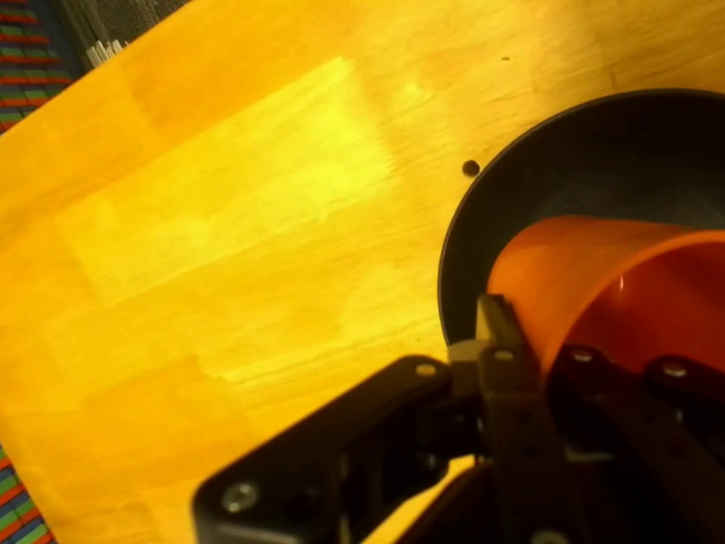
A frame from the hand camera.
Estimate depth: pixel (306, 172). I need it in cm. 34.3 cm
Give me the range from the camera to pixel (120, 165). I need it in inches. 15.9 in
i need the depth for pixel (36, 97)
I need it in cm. 114.1 cm
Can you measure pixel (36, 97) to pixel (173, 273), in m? 0.941 m
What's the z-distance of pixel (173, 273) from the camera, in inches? 16.3 in
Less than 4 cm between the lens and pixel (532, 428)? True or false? false
